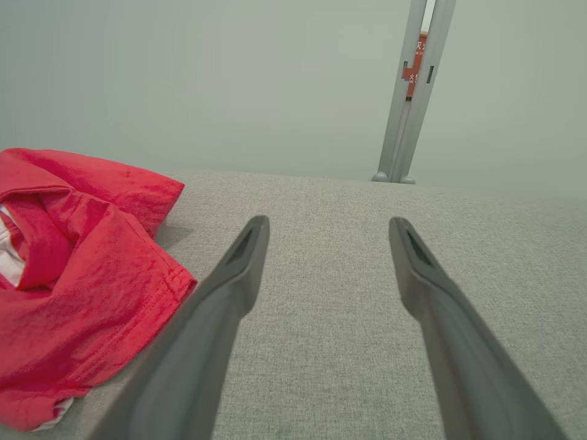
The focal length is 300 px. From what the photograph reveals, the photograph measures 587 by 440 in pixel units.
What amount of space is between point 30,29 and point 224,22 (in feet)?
1.290

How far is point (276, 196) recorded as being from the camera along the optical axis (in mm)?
375

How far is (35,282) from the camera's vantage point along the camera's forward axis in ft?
0.660

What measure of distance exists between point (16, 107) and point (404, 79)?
2.862 feet

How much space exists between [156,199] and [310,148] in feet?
1.650

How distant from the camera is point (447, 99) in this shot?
0.616 meters

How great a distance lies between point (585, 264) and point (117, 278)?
0.425 m

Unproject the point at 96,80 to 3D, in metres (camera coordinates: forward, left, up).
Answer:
(0.653, 0.422, 0.300)

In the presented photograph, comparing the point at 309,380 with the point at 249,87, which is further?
the point at 249,87

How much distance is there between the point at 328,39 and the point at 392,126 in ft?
0.774

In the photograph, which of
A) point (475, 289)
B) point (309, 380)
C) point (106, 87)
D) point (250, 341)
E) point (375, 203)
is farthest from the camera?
point (106, 87)

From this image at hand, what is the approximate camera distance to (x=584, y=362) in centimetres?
19.7

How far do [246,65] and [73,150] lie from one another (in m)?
0.478

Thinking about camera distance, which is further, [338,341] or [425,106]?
[425,106]

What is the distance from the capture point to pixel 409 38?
1.862 ft

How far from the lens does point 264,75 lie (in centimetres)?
62.9

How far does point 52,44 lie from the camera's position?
0.615 meters

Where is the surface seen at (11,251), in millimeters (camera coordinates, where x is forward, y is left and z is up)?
(204, 184, -21)

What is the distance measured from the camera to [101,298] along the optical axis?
186 millimetres

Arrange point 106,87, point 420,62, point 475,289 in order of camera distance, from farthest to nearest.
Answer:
1. point 106,87
2. point 420,62
3. point 475,289

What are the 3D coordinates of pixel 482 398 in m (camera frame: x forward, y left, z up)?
(0.053, -0.036, -0.034)

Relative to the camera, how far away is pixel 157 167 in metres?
0.763

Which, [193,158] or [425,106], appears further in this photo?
[193,158]
